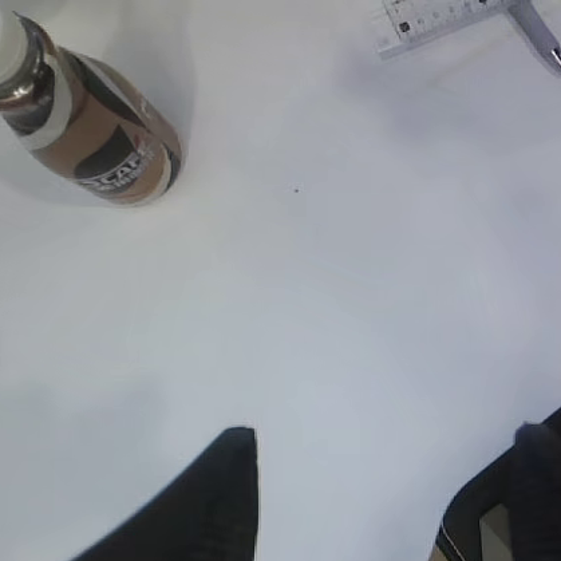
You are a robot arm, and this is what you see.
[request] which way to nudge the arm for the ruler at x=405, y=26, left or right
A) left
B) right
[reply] B
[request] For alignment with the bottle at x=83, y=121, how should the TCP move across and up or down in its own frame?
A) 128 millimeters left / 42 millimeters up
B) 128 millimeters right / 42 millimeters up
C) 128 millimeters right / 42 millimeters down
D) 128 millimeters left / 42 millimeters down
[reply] A
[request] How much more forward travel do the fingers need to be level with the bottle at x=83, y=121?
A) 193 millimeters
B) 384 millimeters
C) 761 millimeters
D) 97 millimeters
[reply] A
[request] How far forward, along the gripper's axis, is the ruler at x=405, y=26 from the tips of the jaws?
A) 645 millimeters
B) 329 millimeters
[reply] B
